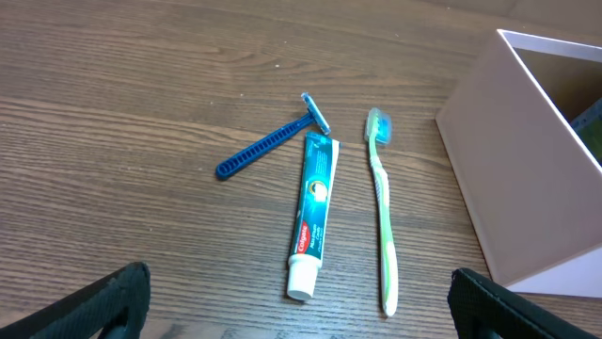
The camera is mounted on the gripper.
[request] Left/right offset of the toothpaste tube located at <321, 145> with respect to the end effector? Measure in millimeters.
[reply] 16mm right.
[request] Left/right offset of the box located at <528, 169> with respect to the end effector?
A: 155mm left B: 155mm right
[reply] B
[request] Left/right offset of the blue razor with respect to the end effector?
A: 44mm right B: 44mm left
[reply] B
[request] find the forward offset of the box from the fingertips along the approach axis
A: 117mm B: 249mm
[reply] A
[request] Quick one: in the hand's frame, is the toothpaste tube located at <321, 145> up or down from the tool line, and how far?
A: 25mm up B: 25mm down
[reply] B
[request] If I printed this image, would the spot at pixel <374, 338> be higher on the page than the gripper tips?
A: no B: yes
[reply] A
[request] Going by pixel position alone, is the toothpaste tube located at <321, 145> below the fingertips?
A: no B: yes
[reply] A
